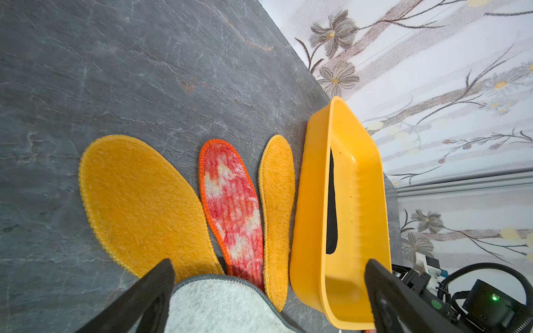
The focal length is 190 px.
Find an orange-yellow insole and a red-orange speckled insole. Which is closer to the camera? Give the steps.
Orange-yellow insole: pixel (141, 202), depth ≈ 16.5 cm
Red-orange speckled insole: pixel (230, 202), depth ≈ 22.6 cm
Depths: 16.5 < 22.6
Closer to the camera: orange-yellow insole
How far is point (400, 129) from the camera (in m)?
0.582
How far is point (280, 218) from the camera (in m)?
0.274
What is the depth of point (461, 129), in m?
0.539
